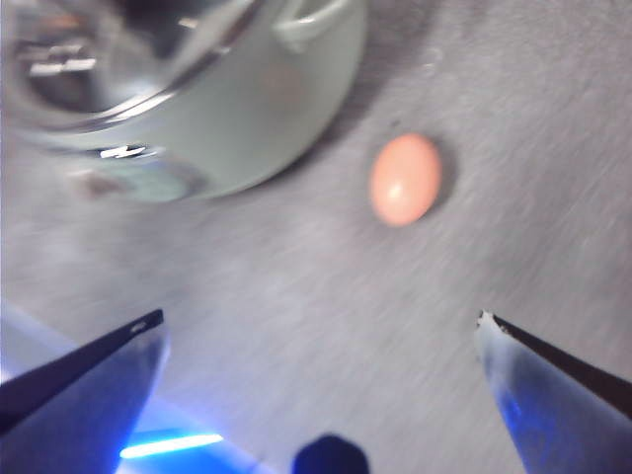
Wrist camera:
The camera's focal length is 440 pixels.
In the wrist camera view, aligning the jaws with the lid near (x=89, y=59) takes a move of 18.5 centimeters left and 7.4 centimeters up.
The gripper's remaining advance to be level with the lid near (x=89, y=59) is 26.6 centimeters.
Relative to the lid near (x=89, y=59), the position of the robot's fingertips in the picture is lower.
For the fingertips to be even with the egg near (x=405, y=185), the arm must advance 15.2 centimeters.
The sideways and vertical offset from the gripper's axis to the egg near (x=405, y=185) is 5.1 centimeters right and 0.2 centimeters up.
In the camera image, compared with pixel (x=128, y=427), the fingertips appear higher.
